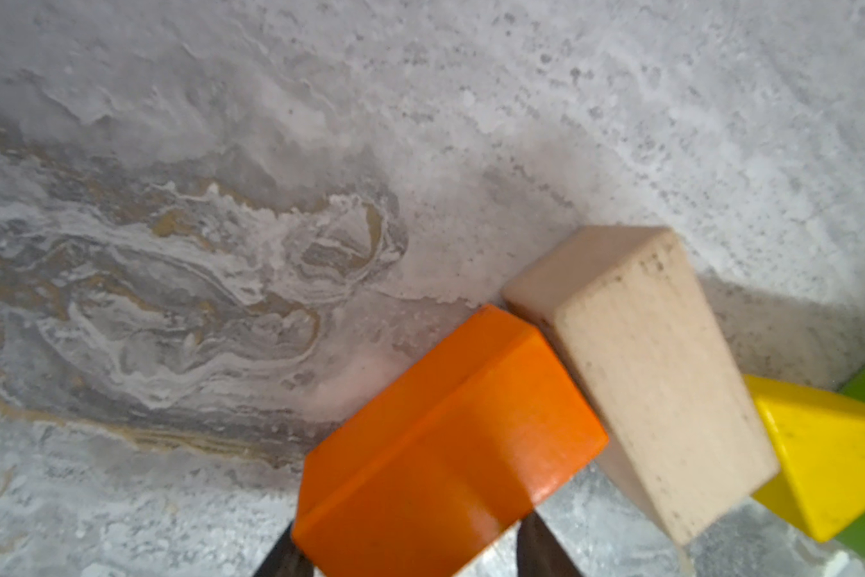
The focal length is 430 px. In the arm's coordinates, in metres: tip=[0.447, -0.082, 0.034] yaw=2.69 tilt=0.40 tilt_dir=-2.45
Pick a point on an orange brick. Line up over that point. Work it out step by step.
Orange brick: pixel (450, 458)
Spot straight below the gripper: (414, 529)
Offset right in the image ≈ 0.004 m
Offset up in the image ≈ 0.024 m
Image right, in the arm's axes = (cos(yaw), sin(yaw)) = (cos(2.69), sin(2.69)) = (-0.900, 0.436)
Image up, in the arm's axes = (-sin(yaw), cos(yaw)) = (-0.436, -0.900)
Move = offset right × image right + offset up × image up = 0.004 × (-0.900, 0.436) + 0.024 × (-0.436, -0.900) = (-0.014, -0.020) m
Target = tip + move = (0.447, -0.082) + (-0.014, -0.020) = (0.433, -0.102) m
Length of the move = √((-0.014)² + (-0.020)²) = 0.024 m
Lined up already (within 0.02 m)? 0.024 ≥ 0.02, so no
